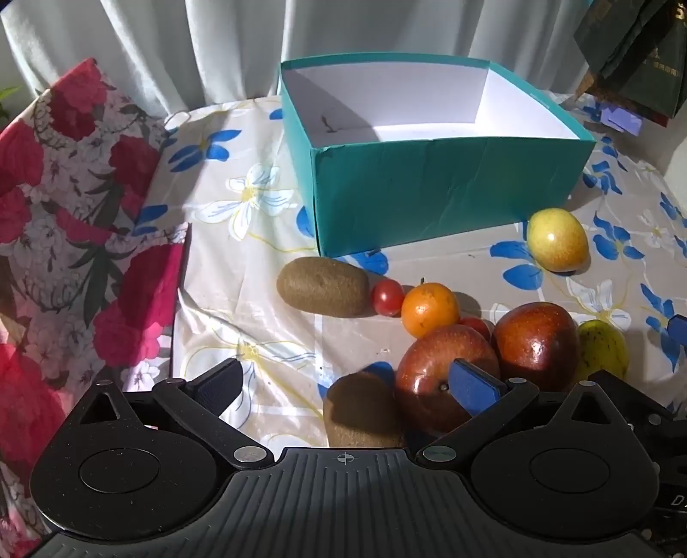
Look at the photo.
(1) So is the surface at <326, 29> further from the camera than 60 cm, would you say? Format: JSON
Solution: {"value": false}
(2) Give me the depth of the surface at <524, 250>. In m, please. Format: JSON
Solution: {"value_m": 0.279}
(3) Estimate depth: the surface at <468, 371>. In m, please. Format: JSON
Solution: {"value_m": 0.117}
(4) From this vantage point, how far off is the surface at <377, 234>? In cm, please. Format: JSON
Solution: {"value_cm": 26.0}
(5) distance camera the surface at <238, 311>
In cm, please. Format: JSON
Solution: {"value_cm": 24.3}
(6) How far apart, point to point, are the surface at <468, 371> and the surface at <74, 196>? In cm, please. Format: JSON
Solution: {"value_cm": 37.0}
